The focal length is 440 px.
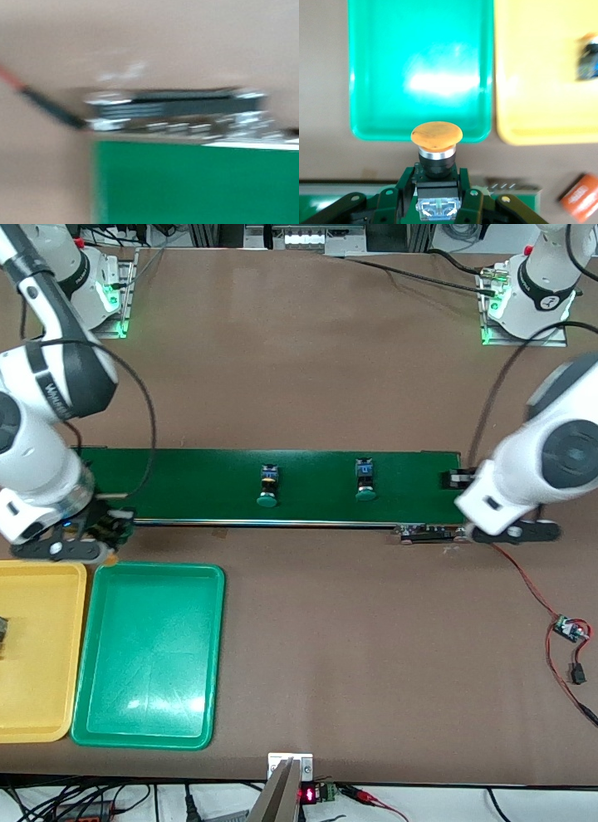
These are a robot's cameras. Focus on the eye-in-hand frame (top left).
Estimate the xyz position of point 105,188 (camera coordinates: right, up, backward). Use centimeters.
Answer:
(-3.1, -5.4, -30.2)

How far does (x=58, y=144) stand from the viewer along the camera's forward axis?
1.191ft

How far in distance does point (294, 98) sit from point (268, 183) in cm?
8.6

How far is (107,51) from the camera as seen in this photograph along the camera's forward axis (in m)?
0.34

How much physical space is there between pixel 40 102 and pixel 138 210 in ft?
0.40

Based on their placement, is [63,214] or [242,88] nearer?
[242,88]

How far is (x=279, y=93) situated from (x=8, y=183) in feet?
0.78

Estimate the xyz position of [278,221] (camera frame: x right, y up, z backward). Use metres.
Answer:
(0.091, -0.078, -0.307)

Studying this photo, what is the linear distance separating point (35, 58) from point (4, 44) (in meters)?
0.03

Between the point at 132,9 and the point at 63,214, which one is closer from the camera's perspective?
the point at 132,9

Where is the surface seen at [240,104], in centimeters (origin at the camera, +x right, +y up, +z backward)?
(6.2, 0.4, -31.1)

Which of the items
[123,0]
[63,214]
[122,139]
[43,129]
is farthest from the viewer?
[63,214]

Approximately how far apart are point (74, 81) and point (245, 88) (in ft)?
0.44

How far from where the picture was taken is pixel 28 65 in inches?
13.52

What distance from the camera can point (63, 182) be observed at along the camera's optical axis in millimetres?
373

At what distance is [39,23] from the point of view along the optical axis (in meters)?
0.33

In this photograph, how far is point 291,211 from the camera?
0.31 meters

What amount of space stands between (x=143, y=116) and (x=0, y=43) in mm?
133

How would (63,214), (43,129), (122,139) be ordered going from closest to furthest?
(122,139), (43,129), (63,214)

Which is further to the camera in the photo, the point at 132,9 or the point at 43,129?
the point at 43,129

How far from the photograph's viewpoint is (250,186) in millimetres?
300

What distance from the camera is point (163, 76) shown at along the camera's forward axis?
347 millimetres

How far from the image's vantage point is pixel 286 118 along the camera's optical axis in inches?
14.10
